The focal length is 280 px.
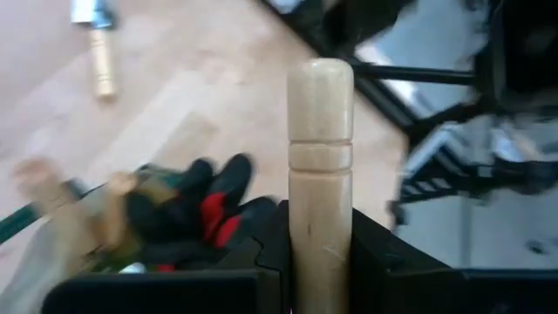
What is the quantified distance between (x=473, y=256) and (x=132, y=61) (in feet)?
9.065

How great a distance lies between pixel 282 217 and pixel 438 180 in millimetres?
780

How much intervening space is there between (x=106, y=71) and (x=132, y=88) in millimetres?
34

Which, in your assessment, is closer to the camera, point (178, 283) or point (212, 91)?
point (178, 283)

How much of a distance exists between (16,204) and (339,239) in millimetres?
332

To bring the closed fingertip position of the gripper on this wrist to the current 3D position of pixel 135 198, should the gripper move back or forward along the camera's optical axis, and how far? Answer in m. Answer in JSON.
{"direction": "forward", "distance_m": 0.065}

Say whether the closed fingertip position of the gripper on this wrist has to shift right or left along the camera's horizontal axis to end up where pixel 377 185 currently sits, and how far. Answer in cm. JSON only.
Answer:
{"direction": "right", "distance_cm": 18.3}

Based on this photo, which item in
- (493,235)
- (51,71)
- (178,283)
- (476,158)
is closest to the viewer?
(178,283)

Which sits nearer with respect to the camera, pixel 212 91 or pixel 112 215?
pixel 112 215

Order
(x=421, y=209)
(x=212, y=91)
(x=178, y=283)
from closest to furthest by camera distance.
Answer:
1. (x=178, y=283)
2. (x=212, y=91)
3. (x=421, y=209)

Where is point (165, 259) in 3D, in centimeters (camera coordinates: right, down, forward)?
(-7.4, 6.3, 17.9)

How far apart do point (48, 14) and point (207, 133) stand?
22.9 cm

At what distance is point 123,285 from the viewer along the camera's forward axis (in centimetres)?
3.5

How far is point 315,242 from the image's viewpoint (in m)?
0.074

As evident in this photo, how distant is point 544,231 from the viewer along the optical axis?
315.6 cm

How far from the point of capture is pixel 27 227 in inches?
10.51

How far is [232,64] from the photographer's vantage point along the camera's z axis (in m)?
0.459

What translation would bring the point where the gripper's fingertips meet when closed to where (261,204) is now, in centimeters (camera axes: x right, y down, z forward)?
(-2.3, 1.2, 8.6)

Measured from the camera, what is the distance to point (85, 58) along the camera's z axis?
34.1 centimetres

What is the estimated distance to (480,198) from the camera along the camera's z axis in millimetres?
758

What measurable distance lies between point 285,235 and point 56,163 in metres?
0.324

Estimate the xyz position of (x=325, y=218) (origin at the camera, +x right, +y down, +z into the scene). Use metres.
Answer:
(0.012, 0.015, 0.074)

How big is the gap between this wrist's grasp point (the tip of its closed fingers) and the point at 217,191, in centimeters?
9.5

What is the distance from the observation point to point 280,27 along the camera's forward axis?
549 millimetres

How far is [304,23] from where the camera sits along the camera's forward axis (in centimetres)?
55.6

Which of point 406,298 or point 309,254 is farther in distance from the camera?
point 309,254

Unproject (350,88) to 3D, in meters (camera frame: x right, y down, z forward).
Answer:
(0.018, -0.019, 0.075)
